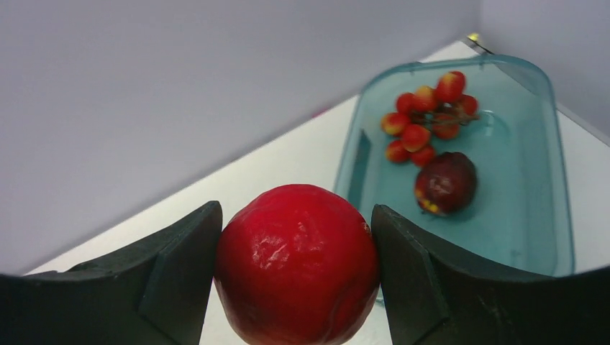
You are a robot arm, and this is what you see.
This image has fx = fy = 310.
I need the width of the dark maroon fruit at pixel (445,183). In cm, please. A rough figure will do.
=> 8 centimetres
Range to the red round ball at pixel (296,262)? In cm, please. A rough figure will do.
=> 10 centimetres
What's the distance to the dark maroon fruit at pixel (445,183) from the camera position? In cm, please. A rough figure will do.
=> 38 centimetres
